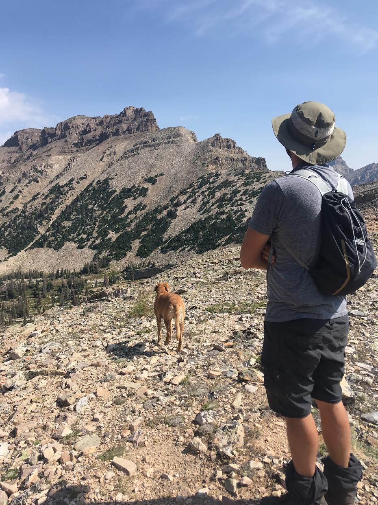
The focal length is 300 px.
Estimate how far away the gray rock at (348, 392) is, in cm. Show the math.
Opposite edges: (344, 375), (347, 404)
Physical size ≈ 37.7 cm
Apparent size = √((347 - 344)² + (404 - 375)²) = 29 px
Distance from the camera = focal length × physical size / apparent size = 300 × 37.7 / 29 = 390.0 cm
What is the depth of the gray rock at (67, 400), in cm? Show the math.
Opposite edges: (56, 400), (76, 400)
Physical size ≈ 29.6 cm
Apparent size = 76 - 56 = 20 px
Distance from the camera = focal length × physical size / apparent size = 300 × 29.6 / 20 = 444.0 cm
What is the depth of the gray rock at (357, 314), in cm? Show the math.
Opposite edges: (349, 313), (365, 314)
Physical size ≈ 39.7 cm
Apparent size = √((365 - 349)² + (314 - 313)²) = 16 px
Distance from the camera = focal length × physical size / apparent size = 300 × 39.7 / 16 = 744.4 cm
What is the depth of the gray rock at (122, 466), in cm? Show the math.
Opposite edges: (112, 459), (136, 472)
Physical size ≈ 27.8 cm
Apparent size = √((136 - 112)² + (472 - 459)²) = 27 px
Distance from the camera = focal length × physical size / apparent size = 300 × 27.8 / 27 = 308.9 cm
